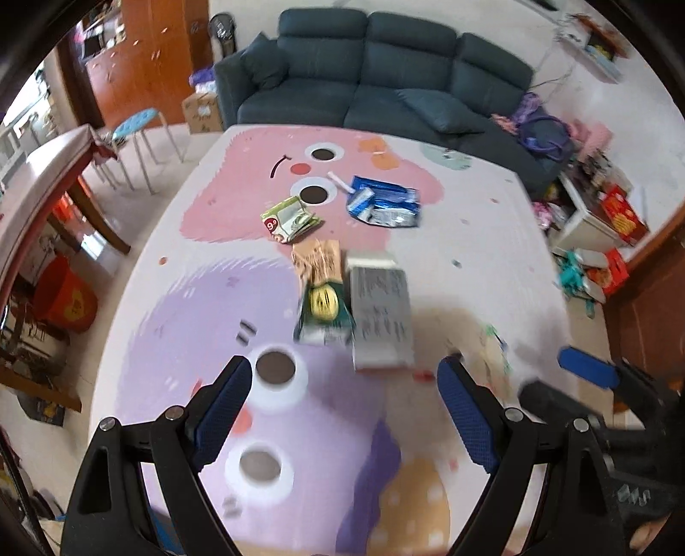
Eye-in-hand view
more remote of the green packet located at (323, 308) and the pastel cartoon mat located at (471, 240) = pastel cartoon mat
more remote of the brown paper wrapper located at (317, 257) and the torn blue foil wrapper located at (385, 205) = torn blue foil wrapper
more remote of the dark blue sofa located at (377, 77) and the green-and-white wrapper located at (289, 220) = dark blue sofa
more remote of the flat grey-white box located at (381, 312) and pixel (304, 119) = pixel (304, 119)
